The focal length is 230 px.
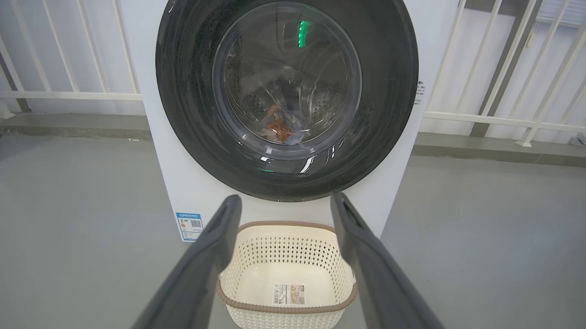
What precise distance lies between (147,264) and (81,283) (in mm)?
152

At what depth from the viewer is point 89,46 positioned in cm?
102.5

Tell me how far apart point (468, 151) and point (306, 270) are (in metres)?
1.33

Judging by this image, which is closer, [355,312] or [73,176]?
[355,312]

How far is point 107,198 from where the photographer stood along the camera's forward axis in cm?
80.7

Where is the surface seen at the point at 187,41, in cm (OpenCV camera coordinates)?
(-18.6, -21.2, 38.8)

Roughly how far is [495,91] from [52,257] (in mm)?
2095

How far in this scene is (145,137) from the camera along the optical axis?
1179 mm

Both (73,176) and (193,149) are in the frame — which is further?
(73,176)

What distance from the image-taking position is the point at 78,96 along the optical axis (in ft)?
3.79

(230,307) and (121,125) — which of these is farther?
(121,125)

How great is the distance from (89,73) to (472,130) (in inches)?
92.26

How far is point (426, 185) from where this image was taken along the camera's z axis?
1.04 meters

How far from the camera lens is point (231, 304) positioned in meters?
0.37

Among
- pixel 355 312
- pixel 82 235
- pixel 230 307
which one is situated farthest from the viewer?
pixel 82 235

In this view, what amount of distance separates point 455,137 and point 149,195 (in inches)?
70.33

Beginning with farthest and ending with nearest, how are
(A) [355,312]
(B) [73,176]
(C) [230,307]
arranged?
(B) [73,176] → (A) [355,312] → (C) [230,307]

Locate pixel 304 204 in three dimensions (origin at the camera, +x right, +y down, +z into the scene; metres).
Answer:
(0.032, 0.115, 0.576)

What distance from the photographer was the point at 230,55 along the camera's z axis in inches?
17.19

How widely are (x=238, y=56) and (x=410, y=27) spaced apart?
317mm

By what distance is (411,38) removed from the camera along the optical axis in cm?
36.5

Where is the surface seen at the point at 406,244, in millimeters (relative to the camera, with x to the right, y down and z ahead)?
(368, 271, 707)

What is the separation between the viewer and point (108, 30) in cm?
103.2
